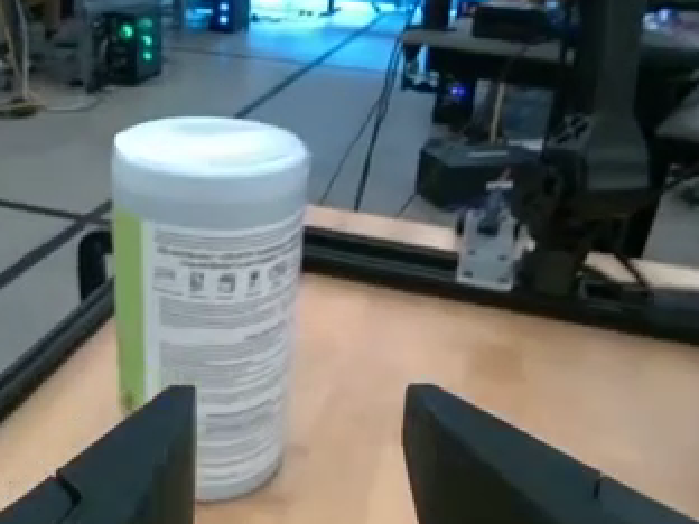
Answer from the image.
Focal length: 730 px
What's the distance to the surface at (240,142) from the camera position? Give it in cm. I'd say 38.8 centimeters.
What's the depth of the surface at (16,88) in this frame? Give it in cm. Around 421.6 centimeters.
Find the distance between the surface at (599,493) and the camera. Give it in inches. I'd say 3.0 inches.
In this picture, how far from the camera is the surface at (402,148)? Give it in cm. Around 394.1 centimeters.
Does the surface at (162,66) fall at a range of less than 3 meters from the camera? No
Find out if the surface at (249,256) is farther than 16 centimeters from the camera Yes
